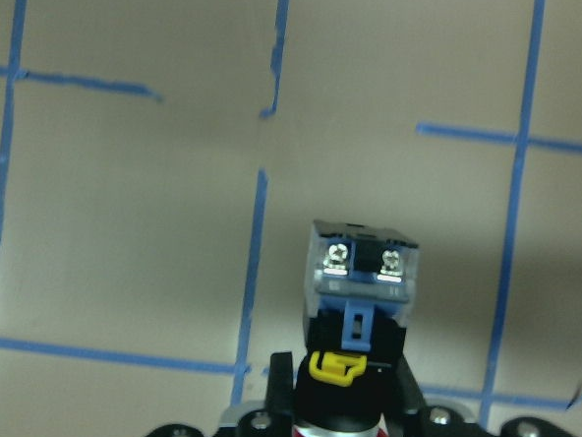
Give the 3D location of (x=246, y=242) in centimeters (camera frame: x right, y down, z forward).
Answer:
(-4.1, 2.2, 42.3)

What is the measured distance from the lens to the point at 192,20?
1.331 ft

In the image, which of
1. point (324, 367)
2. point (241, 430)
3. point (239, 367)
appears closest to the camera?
point (241, 430)

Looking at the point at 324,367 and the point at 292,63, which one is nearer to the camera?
the point at 324,367

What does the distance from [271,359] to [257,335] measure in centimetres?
28.5

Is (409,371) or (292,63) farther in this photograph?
(292,63)

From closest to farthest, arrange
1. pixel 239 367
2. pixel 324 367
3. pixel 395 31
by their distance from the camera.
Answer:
pixel 324 367, pixel 395 31, pixel 239 367

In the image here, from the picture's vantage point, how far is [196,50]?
1.339ft

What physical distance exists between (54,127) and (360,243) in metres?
0.368

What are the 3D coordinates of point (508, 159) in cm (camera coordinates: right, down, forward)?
(19.9, -5.4, 41.4)

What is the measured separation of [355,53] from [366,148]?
0.276 feet

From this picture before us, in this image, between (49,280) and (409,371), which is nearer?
(409,371)

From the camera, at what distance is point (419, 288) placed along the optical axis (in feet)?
1.393

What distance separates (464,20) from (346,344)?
36.6 cm

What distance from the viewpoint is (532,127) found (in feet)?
1.351

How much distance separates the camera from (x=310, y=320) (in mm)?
148

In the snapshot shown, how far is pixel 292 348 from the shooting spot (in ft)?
1.417

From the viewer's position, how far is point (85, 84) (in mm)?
411

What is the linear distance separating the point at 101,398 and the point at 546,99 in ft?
1.628

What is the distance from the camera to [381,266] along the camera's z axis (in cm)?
14.4

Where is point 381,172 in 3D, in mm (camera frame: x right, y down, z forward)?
(83, -42, 416)

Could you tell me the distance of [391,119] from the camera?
412 mm

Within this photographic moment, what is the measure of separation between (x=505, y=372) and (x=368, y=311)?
36.0 centimetres
